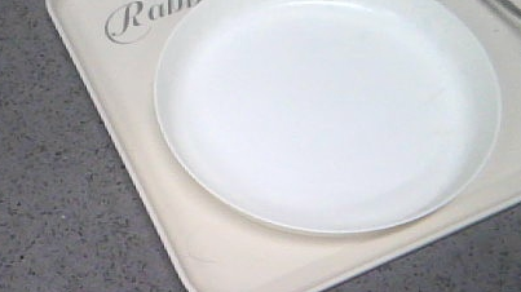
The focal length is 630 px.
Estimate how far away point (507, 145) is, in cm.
34.2
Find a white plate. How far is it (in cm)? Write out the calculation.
Location: (327, 100)
Edges: (155, 99), (499, 99)
Size in the image = 499 − 155 = 344 px
Actual size ≈ 18.4 cm
Distance from the camera = focal length × actual size ÷ size in the image = 630 × 18.4 ÷ 344 = 33.7 cm
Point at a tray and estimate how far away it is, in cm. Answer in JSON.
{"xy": [118, 3], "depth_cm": 41.1}
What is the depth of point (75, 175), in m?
0.35
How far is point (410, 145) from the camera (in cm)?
34.4
